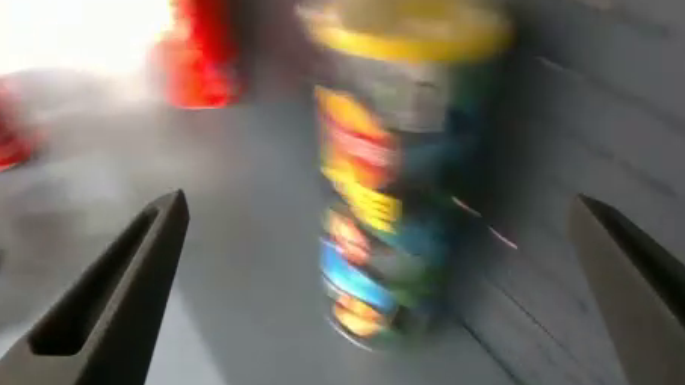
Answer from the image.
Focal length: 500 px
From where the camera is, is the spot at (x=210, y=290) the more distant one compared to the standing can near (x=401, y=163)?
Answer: Yes
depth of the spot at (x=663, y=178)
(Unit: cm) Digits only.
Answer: 19.1
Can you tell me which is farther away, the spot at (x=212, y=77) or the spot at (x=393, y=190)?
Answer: spot at (x=212, y=77)
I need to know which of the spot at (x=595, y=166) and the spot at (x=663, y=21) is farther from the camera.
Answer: spot at (x=595, y=166)
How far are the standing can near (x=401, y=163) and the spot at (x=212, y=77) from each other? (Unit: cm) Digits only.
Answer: 33.1
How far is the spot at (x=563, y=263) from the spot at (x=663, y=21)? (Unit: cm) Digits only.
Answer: 12.3
